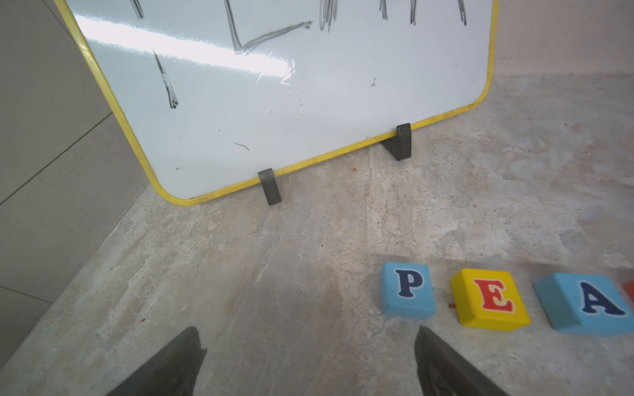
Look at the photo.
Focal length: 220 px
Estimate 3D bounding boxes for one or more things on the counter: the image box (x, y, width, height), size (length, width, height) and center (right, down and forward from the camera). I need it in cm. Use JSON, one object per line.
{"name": "yellow letter block", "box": [451, 269, 79, 62], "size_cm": [3.2, 3.0, 1.7], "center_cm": [10.3, 6.0, 13.8]}
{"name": "black stand", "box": [258, 168, 24, 38], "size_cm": [1.7, 1.2, 2.6], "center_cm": [-4.2, -0.7, 20.2]}

